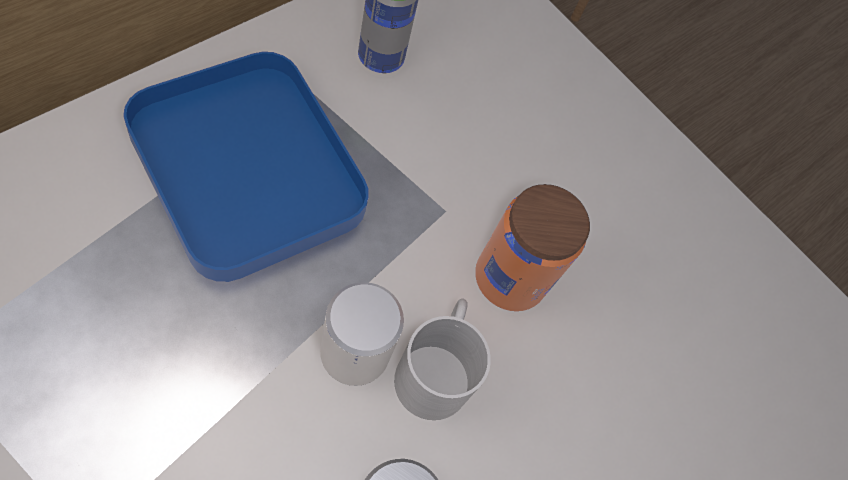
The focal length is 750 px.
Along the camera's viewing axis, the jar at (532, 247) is 0.72 m out.
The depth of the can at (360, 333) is 0.70 m.
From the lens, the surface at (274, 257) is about 0.81 m away.
